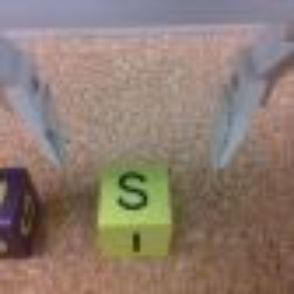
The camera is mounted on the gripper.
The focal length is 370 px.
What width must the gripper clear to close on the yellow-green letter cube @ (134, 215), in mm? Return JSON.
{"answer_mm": 32}
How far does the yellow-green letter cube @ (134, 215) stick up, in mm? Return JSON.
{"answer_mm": 35}
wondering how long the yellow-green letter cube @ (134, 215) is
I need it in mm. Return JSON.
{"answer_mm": 46}
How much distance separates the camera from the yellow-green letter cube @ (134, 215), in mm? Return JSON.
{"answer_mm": 170}
